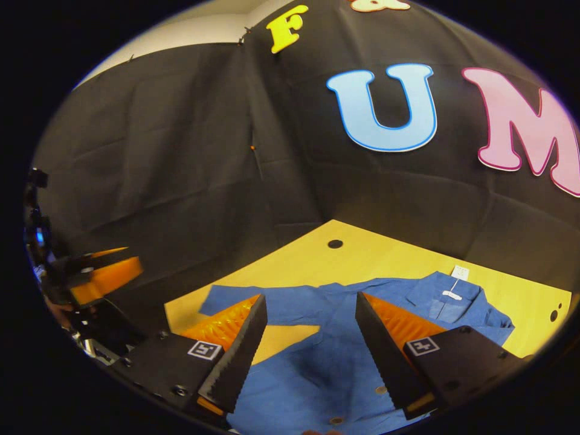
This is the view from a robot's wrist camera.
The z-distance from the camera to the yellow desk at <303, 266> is 56.5 cm.
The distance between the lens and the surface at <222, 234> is 88.5 cm.
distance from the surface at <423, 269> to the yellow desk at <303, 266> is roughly 35.5 cm
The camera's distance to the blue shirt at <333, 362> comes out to 24.5 cm.
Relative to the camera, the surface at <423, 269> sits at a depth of 42.4 cm.
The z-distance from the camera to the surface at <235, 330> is 9.2 cm.
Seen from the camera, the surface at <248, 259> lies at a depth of 93.3 cm.
